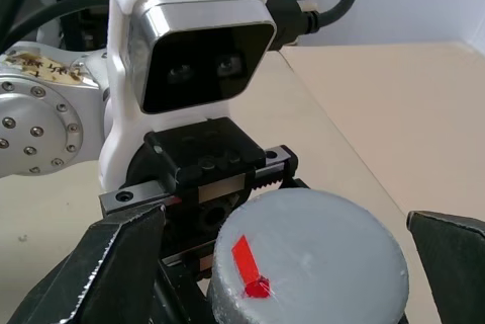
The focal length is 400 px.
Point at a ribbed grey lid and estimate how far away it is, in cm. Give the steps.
Location: (333, 264)
Edges: (214, 259), (407, 298)
Apparent span = sqrt((407 - 214)^2 + (298 - 259)^2) = 197 px
True span: about 4.6 cm
Depth = focal length * true span / apparent span = 400 * 4.6 / 197 = 9.3 cm
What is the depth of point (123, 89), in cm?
14.2
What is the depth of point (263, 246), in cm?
9.5
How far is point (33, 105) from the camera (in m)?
0.176
